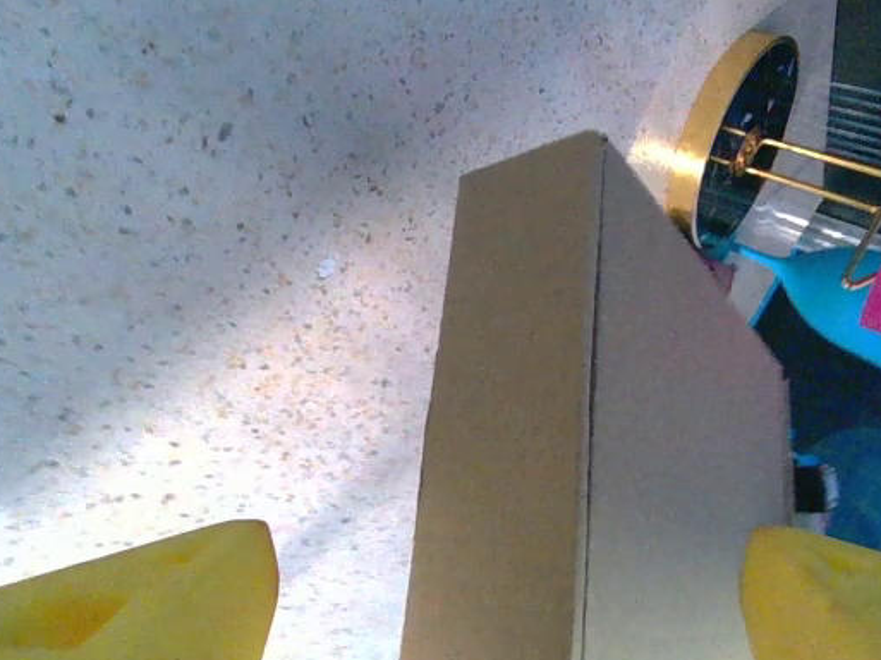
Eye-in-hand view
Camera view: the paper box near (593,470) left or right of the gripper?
right
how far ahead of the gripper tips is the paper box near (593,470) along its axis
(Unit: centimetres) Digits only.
4
